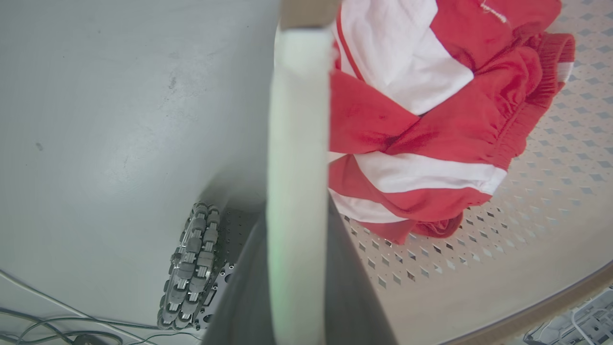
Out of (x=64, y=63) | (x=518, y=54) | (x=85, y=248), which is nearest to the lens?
(x=518, y=54)

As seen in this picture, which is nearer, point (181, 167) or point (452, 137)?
point (452, 137)

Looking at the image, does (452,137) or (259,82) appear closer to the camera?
(452,137)

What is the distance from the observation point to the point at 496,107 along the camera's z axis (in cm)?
18.0

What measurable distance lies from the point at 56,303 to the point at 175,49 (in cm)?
63.2

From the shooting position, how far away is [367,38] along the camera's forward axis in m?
0.183

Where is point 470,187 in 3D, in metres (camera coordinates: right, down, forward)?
(0.132, 0.017, 0.184)

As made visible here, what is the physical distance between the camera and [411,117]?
0.184m

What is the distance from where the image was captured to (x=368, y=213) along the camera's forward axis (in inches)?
8.55

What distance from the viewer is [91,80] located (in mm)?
352

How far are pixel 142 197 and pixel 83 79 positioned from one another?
0.726 ft

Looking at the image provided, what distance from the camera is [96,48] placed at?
0.340 metres

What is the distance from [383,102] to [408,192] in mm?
76

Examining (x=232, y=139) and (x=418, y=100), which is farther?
(x=232, y=139)

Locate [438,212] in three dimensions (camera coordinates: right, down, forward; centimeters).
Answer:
(11.0, 3.9, 19.1)

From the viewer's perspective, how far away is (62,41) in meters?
0.329

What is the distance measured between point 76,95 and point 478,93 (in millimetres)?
531

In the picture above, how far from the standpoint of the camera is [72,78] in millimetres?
346

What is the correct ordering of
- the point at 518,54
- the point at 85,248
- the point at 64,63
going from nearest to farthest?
the point at 518,54 < the point at 64,63 < the point at 85,248

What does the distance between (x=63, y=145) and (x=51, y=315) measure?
461 mm

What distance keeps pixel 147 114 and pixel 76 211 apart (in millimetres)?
244

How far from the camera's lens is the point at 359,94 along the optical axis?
0.182 metres

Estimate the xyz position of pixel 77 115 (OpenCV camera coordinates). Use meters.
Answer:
(-0.371, -0.081, 0.364)
